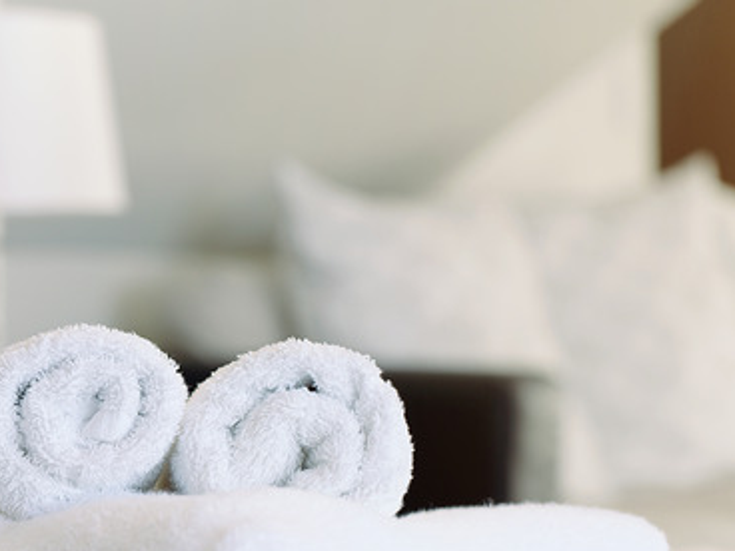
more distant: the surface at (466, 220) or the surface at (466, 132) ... the surface at (466, 132)
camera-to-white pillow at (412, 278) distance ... 3.61 m
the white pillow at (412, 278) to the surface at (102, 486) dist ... 2.06 m
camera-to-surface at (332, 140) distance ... 4.18 m
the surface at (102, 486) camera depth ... 1.62 m
